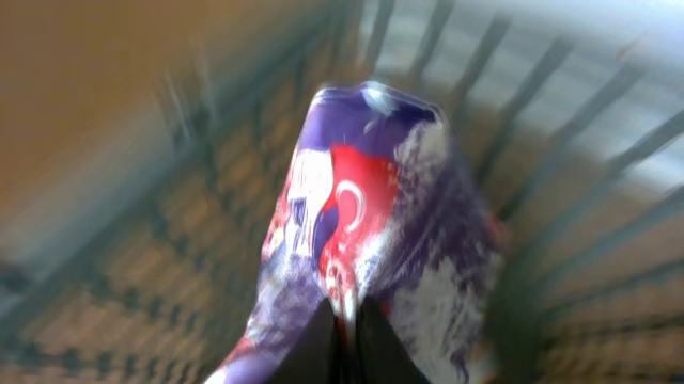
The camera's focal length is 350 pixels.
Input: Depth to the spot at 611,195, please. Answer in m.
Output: 0.252 metres
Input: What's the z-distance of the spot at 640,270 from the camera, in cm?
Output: 24.1 centimetres
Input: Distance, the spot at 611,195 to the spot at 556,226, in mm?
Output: 51 millimetres
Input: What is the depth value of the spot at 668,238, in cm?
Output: 22.6 centimetres
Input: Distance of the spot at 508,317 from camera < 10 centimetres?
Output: No
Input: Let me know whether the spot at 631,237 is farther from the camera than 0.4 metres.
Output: No
